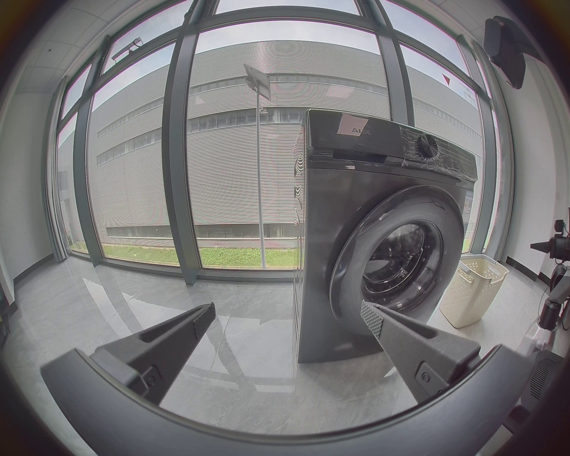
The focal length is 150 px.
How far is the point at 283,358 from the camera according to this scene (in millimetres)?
531

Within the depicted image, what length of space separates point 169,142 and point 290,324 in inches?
48.39

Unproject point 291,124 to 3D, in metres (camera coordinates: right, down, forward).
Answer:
(0.041, -0.626, 0.828)

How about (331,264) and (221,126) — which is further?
(221,126)

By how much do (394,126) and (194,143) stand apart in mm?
1084

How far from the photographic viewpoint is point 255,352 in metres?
0.56

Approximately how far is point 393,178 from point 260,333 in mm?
810

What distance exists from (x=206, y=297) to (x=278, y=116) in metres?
1.23

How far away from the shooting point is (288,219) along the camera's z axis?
3.292 feet

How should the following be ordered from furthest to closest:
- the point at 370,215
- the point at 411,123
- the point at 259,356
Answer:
1. the point at 411,123
2. the point at 259,356
3. the point at 370,215

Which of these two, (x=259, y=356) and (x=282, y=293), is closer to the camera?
(x=259, y=356)

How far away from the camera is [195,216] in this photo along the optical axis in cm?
99.7

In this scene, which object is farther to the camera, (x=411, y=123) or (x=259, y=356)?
(x=411, y=123)

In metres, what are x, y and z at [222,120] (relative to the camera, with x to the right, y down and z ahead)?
(-0.393, -0.682, 0.817)

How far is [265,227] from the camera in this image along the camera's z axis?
102.1 centimetres

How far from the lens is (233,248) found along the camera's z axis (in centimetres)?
106.9

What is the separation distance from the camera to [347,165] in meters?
0.28

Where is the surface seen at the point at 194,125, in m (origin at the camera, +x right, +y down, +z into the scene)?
(-0.592, -0.677, 0.819)

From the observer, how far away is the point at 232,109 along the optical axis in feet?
2.61

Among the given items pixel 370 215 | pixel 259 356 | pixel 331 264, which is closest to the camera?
pixel 370 215

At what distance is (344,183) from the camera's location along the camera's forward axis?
0.29m

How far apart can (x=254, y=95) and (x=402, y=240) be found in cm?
107.9

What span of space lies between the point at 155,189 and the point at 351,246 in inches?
51.53
